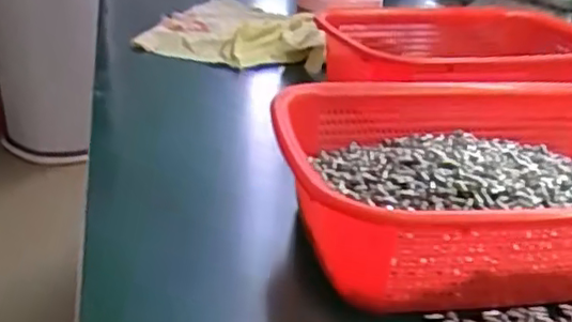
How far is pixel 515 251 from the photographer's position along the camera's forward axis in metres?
0.341

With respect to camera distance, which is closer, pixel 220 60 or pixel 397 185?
pixel 397 185

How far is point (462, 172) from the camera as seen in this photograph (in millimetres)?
405

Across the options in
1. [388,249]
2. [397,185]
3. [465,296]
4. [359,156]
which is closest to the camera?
[388,249]

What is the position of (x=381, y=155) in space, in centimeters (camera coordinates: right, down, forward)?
(6.3, -0.3, 45.0)

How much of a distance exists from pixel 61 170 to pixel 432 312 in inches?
82.46

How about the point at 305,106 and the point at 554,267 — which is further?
the point at 305,106

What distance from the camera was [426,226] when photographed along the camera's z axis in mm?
313

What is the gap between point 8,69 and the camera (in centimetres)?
230.1

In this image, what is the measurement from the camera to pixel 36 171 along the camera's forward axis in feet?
7.716

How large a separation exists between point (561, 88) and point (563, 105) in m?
0.014

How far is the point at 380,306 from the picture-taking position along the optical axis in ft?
1.168

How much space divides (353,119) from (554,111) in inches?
6.62

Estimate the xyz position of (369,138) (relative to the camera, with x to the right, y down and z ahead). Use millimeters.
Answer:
(64, -17, 515)

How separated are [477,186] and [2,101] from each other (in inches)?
87.32

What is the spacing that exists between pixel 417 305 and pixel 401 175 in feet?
0.306

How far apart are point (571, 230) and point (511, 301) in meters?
0.052

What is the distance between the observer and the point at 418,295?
352mm

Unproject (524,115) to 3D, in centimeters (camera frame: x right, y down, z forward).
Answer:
(19.3, -3.7, 54.1)

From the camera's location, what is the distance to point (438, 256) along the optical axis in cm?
33.6

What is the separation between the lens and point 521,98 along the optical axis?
53.0 centimetres

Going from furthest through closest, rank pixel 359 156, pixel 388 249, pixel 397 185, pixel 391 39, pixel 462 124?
pixel 391 39 > pixel 462 124 > pixel 359 156 > pixel 397 185 > pixel 388 249
